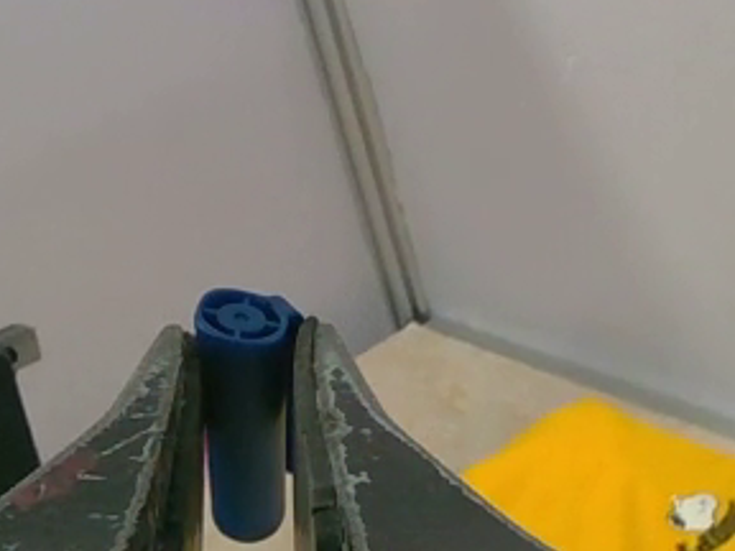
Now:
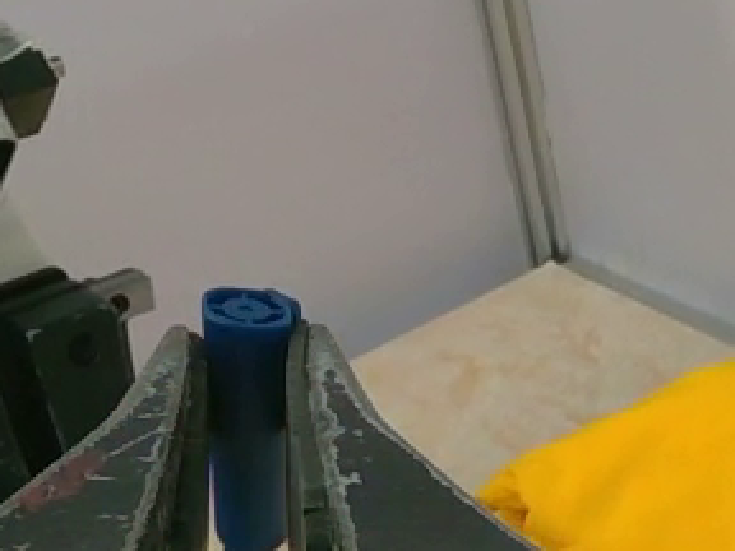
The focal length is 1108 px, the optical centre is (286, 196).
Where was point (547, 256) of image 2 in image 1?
[409, 318]
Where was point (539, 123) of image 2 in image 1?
[389, 192]
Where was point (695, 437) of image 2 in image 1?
[558, 475]
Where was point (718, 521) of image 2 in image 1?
out of view
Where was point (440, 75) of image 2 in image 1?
[291, 152]
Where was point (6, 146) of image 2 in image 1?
moved
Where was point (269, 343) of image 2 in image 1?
on the gripper
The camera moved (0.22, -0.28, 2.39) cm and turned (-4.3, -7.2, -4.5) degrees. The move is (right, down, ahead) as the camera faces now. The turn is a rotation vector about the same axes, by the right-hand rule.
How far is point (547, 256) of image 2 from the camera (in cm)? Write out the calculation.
Same point in image 1: (409, 318)
Lens distortion: small
Without the rotation = (409, 318) rotated by (4.3, 7.2, 4.5) degrees = (545, 251)
Parallax in y = 251 - 256 = -5 px, too small to triangulate
Estimated depth ≈ 103.9 cm
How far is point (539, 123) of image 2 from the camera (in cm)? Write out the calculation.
Same point in image 1: (389, 192)
Lens distortion: small
Without the rotation = (389, 192) rotated by (4.3, 7.2, 4.5) degrees = (536, 122)
Parallax in x = 536 - 539 = -3 px, too small to triangulate
Estimated depth ≈ 99.0 cm
